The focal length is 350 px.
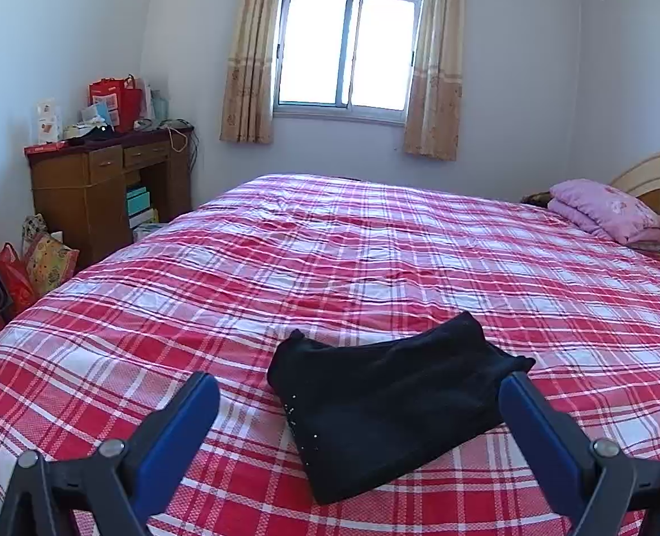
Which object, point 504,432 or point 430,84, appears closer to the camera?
point 504,432

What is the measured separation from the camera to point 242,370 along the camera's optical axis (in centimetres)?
36.9

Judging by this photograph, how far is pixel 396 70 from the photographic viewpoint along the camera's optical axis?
2.160 m

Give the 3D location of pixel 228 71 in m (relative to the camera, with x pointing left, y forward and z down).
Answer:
(0.757, 2.130, -1.409)

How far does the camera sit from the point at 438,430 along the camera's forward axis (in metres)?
0.302

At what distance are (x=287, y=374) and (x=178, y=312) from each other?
0.198m

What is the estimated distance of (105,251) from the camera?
5.303 ft

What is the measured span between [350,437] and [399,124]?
7.582ft

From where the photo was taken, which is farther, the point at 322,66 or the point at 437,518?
the point at 322,66

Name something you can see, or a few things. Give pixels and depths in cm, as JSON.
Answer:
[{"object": "wooden desk", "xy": [108, 184], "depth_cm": 155.9}, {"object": "pink folded blanket", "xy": [611, 210], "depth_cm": 107.6}, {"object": "red plaid bedspread", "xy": [368, 252], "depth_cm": 74.5}, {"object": "black pants", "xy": [391, 399], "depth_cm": 33.4}]

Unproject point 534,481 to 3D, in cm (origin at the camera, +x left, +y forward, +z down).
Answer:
(-19.2, 24.3, 20.7)

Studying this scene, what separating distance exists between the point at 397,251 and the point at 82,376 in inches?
25.22

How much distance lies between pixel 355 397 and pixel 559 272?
27.01 inches

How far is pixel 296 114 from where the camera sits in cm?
231.4

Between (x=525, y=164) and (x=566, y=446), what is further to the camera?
(x=525, y=164)

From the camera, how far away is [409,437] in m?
0.294

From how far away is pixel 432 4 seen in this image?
69.64 inches

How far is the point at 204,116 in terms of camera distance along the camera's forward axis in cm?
237.1
